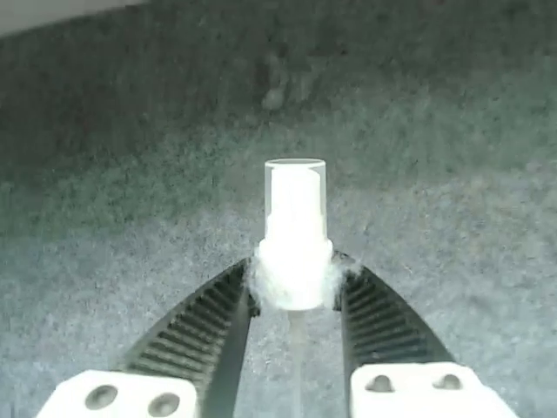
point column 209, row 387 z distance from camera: 80 millimeters
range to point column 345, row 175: 246 millimeters
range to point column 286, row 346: 233 millimeters
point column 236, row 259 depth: 247 millimeters
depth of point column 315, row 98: 257 millimeters
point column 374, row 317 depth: 96 millimeters
